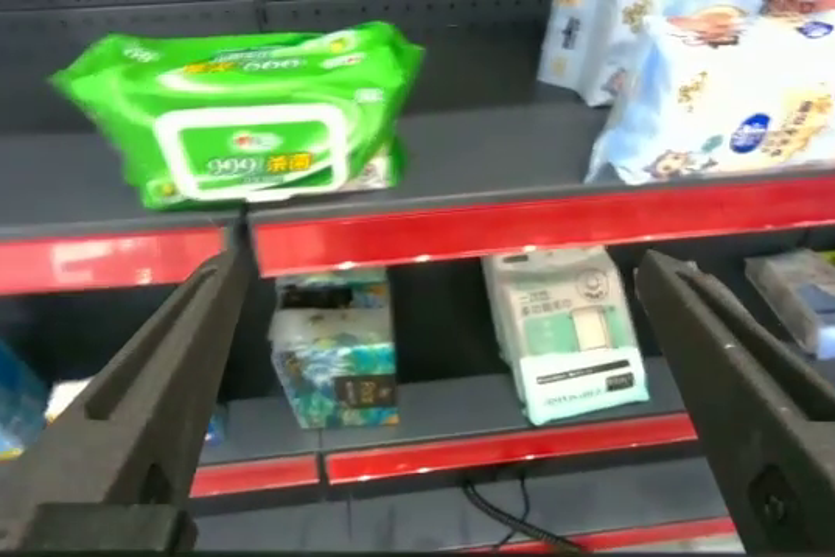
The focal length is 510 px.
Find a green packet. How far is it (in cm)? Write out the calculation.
Position in the image: (243, 117)
Edges: (97, 124), (399, 109)
Span in the image = √((399 − 97)² + (124 − 109)²) = 302 px
True span ≈ 19.0 cm
Depth = focal length × true span / span in the image = 510 × 19.0 / 302 = 32.1 cm
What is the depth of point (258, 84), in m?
0.312
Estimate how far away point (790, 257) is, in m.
0.837
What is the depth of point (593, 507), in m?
1.000
